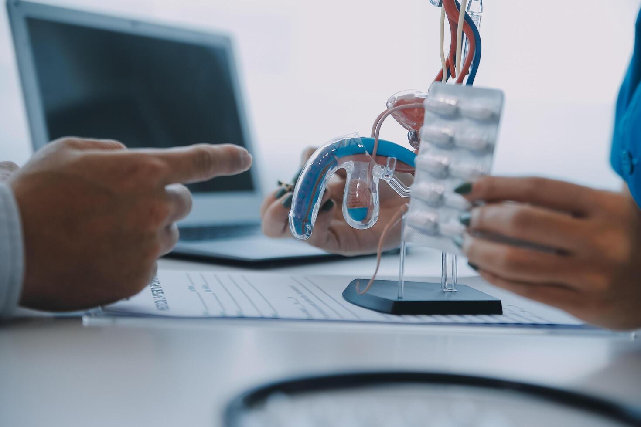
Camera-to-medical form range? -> Around 50.0 centimetres
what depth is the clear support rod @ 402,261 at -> Around 50.5 centimetres
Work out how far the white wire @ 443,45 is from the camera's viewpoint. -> Around 50.5 centimetres
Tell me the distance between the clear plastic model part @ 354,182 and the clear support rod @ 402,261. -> Around 5.6 centimetres
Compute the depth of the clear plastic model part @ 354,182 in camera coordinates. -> Around 51.3 centimetres
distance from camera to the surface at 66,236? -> Around 43.2 centimetres
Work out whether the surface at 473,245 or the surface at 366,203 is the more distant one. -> The surface at 366,203
